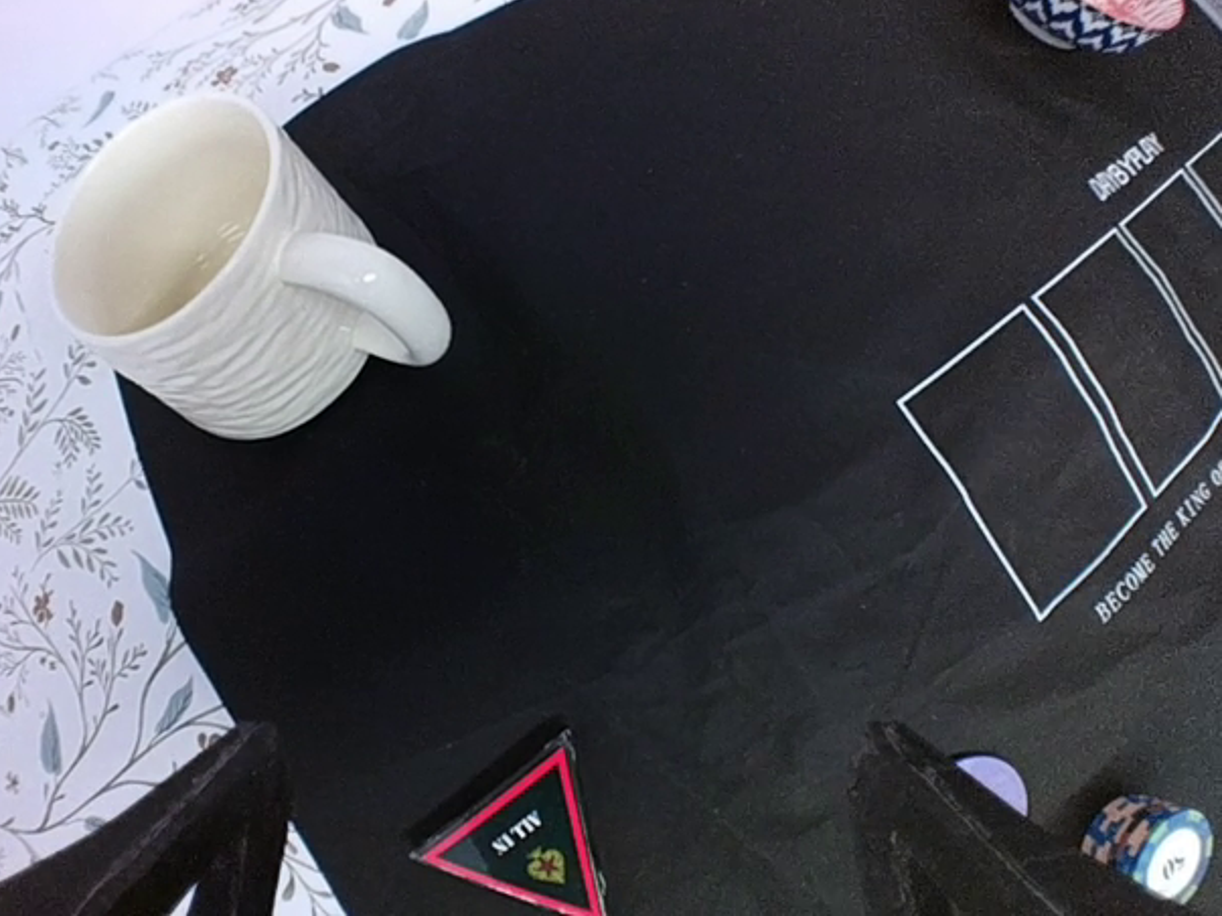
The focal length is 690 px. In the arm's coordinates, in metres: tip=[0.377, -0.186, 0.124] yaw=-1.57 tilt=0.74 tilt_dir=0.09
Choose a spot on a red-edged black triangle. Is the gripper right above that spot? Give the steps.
Red-edged black triangle: pixel (521, 846)
Going straight down, the gripper lands at: (602, 693)
Gap right in the image ≈ -0.025 m
Gap up in the image ≈ -0.050 m
Image right, in the arm's axes = (cos(yaw), sin(yaw)) = (cos(-1.57), sin(-1.57)) = (0.001, -1.000)
Image up, in the arm's axes = (-sin(yaw), cos(yaw)) = (1.000, 0.001)
Move = gap right · image right + gap up · image up = -0.025 · (0.001, -1.000) + (-0.050) · (1.000, 0.001) = (-0.050, 0.025) m
New position = tip + move = (0.377, -0.186) + (-0.050, 0.025) = (0.327, -0.161) m
Length of the move = √((-0.050)² + 0.025²) = 0.056 m
Lined up (within 0.02 m)? 0.056 ≥ 0.02, so no
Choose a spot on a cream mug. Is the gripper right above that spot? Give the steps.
Cream mug: pixel (242, 302)
Going straight down, the gripper lands at: (602, 693)
Gap right in the image ≈ -0.094 m
Gap up in the image ≈ 0.104 m
Image right, in the arm's axes = (cos(yaw), sin(yaw)) = (cos(-1.57), sin(-1.57)) = (0.001, -1.000)
Image up, in the arm's axes = (-sin(yaw), cos(yaw)) = (1.000, 0.001)
Move = gap right · image right + gap up · image up = -0.094 · (0.001, -1.000) + 0.104 · (1.000, 0.001) = (0.104, 0.094) m
New position = tip + move = (0.377, -0.186) + (0.104, 0.094) = (0.481, -0.092) m
Length of the move = √(0.104² + 0.094²) = 0.140 m
Lined up (within 0.02 m)? 0.140 ≥ 0.02, so no
